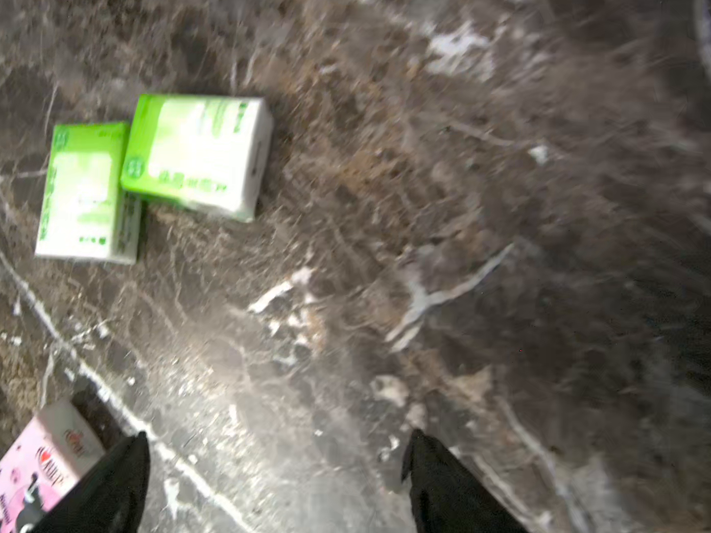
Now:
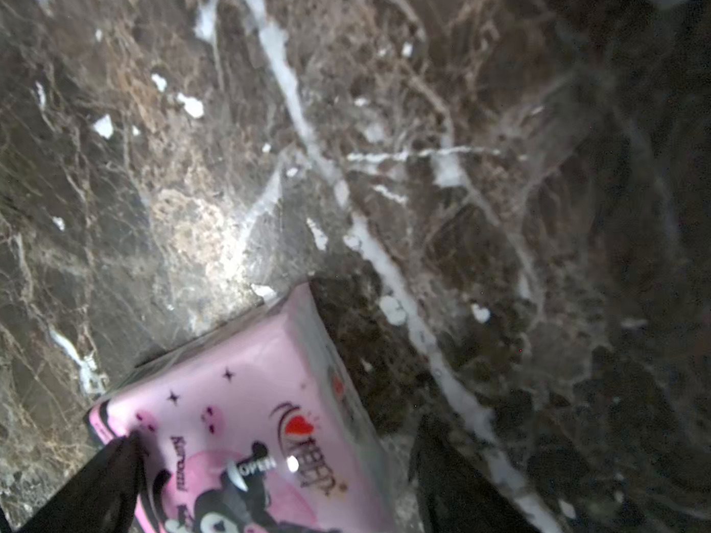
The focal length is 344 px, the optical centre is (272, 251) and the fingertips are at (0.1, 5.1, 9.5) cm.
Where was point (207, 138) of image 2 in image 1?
[24, 350]
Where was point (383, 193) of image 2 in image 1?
[87, 347]
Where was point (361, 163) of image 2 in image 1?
[76, 339]
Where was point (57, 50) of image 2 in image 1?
out of view
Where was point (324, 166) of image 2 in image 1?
[65, 345]
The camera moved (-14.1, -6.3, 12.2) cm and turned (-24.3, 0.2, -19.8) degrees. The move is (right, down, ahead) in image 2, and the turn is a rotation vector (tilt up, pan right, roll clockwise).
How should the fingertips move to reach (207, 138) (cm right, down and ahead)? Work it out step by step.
Same point in image 1: (24, 350)
Lens distortion: small
With the camera's turn undone = (24, 350) rotated by (24.3, -0.2, 19.8) degrees = (23, 112)
Shift in x = 23 - 207 = -184 px
Pixels from centre = 23 - 272 = -249 px
Depth = (focal length * move right - pixels from centre * move ahead) / shift = (344 * (-14.1) - (-249) * 12.2) / (-184) = (-4850.4 - (-3037.8)) / (-184) = -1812.6 / (-184) = 9.9 cm
Right of the camera ~ -1.9 cm
Down from the camera ~ -3.0 cm
Offset = (right, down, depth) - fingertips = (-1.9, -3.0, 9.9) - (0.1, 5.1, 9.5) = (-2.0, -8.1, 0.4) cm
Between the fingers? no
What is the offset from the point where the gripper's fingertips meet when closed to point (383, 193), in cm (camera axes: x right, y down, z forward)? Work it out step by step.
Same point in image 1: (87, 347)
Lens distortion: small
With the camera's turn undone = (87, 347) rotated by (24.3, -0.2, 19.8) degrees = (87, 132)
Shift in x = 87 - 383 = -296 px
Pixels from centre = 87 - 272 = -185 px
Depth = (focal length * move right - pixels from centre * move ahead) / shift = (344 * (-14.1) - (-185) * 12.2) / (-296) = (-4850.4 - (-2257)) / (-296) = -2593.4 / (-296) = 8.8 cm
Right of the camera = (x - centre x) * depth / focal length = (383 - 272) * 8.8 / 344 = 2.8 cm
Down from the camera = (y - centre y) * depth / focal length = (193 - 251) * 8.8 / 344 = -1.5 cm
Offset = (right, down, depth) - fingertips = (2.8, -1.5, 8.8) - (0.1, 5.1, 9.5) = (2.7, -6.6, -0.7) cm
Between the fingers? no
